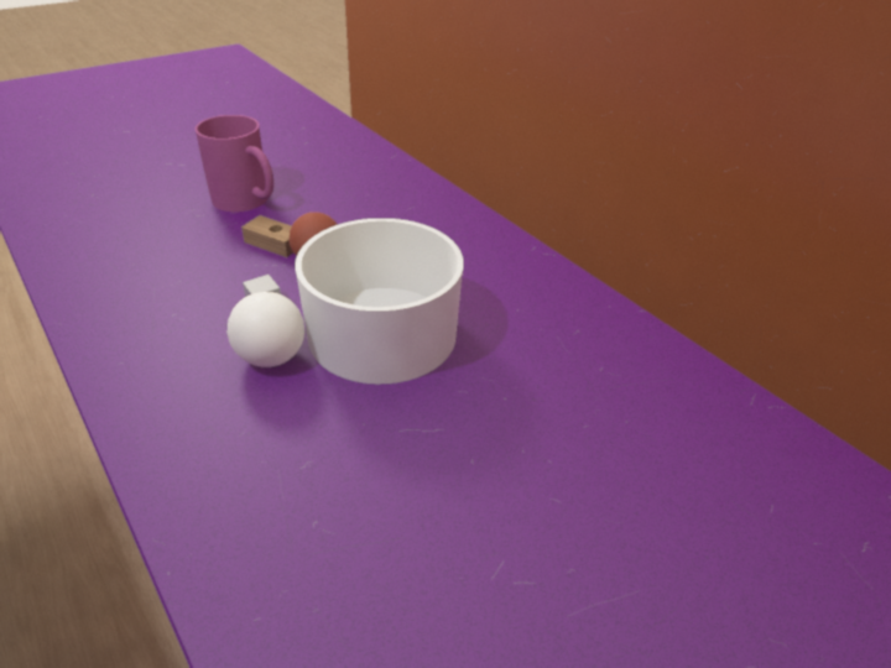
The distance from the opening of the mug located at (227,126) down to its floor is 8.9 cm.
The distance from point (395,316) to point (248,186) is 36.5 cm.
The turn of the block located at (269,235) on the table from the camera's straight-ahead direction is 63°.
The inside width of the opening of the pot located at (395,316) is 13.9 cm.
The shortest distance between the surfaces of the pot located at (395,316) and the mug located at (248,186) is 18.5 cm.
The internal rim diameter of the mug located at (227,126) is 6.8 cm.
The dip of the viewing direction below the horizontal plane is 39°.
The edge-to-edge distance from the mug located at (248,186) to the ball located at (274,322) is 22.5 cm.
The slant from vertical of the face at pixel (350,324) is 2°.
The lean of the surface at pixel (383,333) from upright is 2°.
